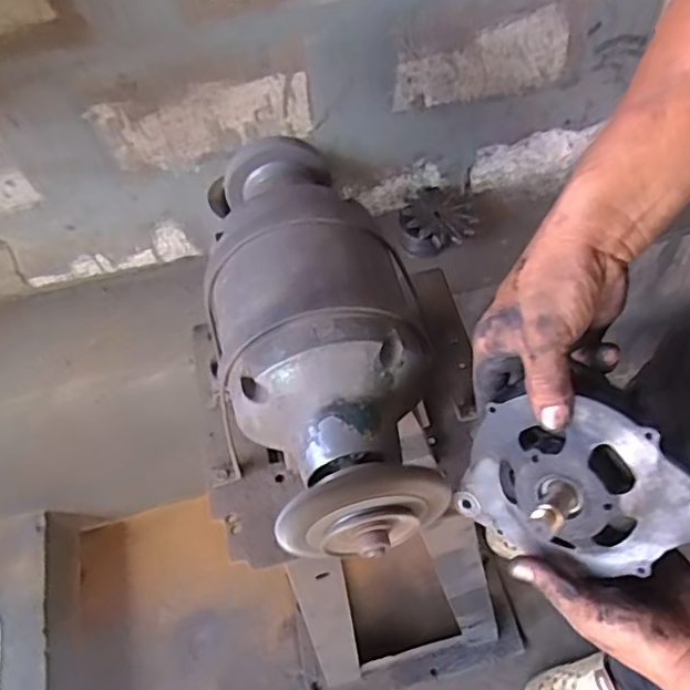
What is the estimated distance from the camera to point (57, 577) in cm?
133.0

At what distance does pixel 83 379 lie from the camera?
106.6 centimetres

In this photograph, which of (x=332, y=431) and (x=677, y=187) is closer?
(x=677, y=187)

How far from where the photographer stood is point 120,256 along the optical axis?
1.122 meters

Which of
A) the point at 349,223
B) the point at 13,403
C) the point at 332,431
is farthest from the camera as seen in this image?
the point at 13,403

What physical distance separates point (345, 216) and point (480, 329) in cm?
17.2

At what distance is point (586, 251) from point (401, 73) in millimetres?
674

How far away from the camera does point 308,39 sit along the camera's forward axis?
35.27 inches

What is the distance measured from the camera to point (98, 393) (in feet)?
3.599

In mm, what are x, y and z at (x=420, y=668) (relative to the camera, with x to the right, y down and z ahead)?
(146, 627, 1200)

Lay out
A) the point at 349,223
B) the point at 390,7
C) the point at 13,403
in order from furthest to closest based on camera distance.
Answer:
the point at 13,403 > the point at 390,7 > the point at 349,223

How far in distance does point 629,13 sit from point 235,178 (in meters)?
0.690

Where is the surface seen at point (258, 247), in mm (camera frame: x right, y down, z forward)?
(-66, -76, 526)

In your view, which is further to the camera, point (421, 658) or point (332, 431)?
point (421, 658)

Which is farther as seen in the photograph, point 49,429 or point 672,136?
point 49,429

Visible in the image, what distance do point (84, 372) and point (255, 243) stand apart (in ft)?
2.128

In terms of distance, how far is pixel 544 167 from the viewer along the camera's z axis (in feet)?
3.788

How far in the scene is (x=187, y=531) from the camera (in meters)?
1.436

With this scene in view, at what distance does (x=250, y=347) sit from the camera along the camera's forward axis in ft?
1.597

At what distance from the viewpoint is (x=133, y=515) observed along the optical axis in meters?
1.458

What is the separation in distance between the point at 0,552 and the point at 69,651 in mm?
269

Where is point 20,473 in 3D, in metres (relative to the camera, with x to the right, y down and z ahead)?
(-0.585, 0.237, 1.228)

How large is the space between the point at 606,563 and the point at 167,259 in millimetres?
916
